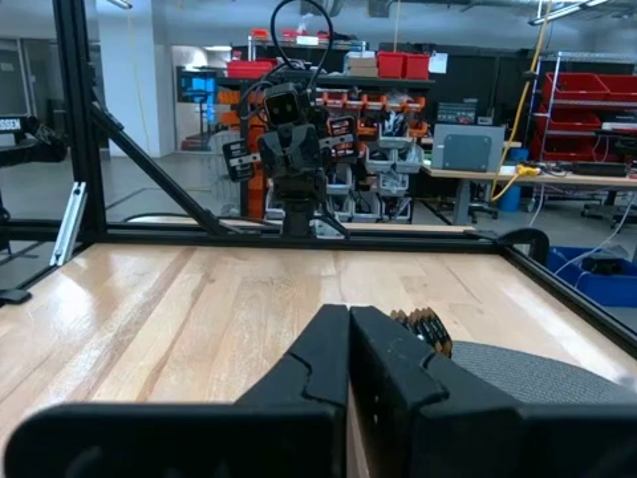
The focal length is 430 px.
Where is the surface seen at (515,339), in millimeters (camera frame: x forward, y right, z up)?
(495, 222, -113)

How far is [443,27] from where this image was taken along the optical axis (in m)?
4.380

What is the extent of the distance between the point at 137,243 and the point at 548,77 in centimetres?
384.7

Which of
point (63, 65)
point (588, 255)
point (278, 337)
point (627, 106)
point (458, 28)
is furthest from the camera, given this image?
point (458, 28)

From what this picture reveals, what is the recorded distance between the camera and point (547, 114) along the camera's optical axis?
360.3cm

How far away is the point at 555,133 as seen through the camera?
142.20 inches

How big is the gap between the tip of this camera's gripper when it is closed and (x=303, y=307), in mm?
443

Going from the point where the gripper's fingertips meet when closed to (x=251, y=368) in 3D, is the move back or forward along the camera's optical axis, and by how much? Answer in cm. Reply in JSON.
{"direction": "forward", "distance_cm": 30.7}

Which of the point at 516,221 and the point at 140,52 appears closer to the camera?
the point at 516,221

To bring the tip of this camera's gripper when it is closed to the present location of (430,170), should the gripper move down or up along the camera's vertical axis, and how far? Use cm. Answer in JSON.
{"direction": "up", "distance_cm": 36.0}

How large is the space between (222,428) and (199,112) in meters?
4.880

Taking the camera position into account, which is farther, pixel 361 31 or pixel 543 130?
pixel 361 31

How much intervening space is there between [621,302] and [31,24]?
5.370m

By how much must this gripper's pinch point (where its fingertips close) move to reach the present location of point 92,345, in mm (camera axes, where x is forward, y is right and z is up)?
(330, -242, -91)

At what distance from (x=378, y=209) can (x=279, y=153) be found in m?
1.682

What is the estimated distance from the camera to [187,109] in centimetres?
458.0

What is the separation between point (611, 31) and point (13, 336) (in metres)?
5.589

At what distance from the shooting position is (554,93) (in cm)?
359.8

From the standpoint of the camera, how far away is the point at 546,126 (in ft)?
11.851

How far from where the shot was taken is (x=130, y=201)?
327.9cm

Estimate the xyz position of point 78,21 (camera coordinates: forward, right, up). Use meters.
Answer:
(0.638, -0.360, 0.326)

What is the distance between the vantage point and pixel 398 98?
6.967 ft

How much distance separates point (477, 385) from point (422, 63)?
2.268 m

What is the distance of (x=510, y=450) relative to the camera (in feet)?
0.128

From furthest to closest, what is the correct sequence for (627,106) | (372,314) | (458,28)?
(458,28), (627,106), (372,314)

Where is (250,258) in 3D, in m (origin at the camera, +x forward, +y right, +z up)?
(0.702, -0.112, -0.031)

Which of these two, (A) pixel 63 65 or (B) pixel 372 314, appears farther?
(A) pixel 63 65
